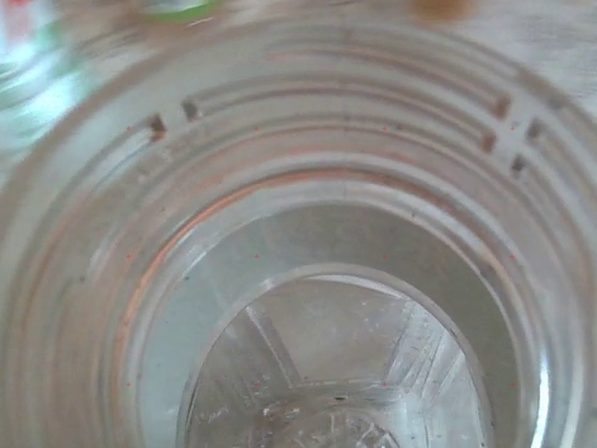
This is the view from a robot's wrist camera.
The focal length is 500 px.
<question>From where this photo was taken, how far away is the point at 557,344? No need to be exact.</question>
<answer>About 20 cm</answer>
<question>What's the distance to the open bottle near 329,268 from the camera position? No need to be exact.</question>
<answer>About 22 cm</answer>
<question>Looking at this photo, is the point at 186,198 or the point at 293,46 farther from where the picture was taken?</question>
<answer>The point at 293,46</answer>
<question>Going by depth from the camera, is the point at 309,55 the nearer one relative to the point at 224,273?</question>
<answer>No</answer>
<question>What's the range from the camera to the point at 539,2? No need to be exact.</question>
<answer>About 31 cm</answer>
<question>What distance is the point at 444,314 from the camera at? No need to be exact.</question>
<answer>About 21 cm</answer>
